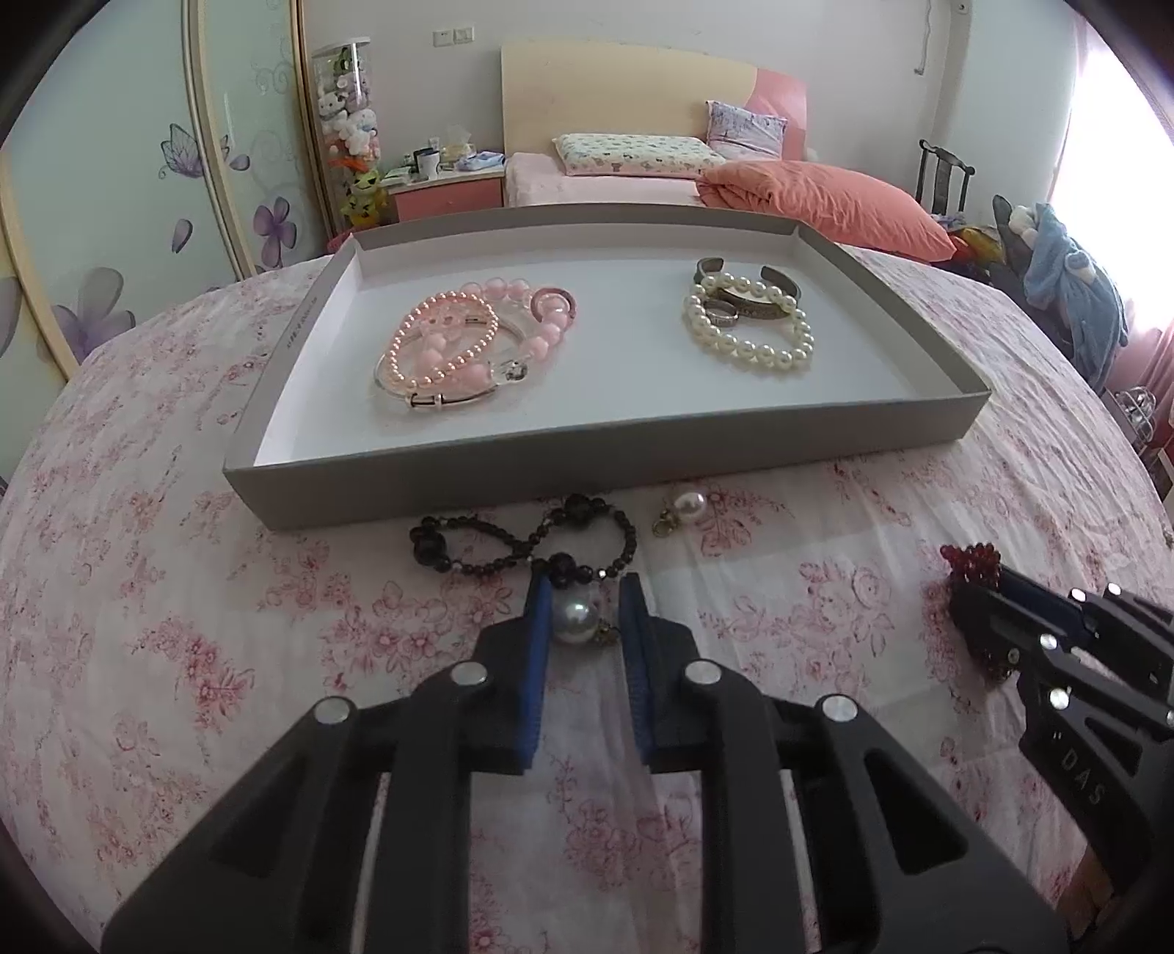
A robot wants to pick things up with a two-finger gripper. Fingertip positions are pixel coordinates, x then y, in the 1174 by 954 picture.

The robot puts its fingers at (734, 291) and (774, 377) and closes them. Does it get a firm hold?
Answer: Yes

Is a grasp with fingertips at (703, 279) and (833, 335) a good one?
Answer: No

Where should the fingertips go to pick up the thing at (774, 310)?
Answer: [[666, 302], [827, 356]]

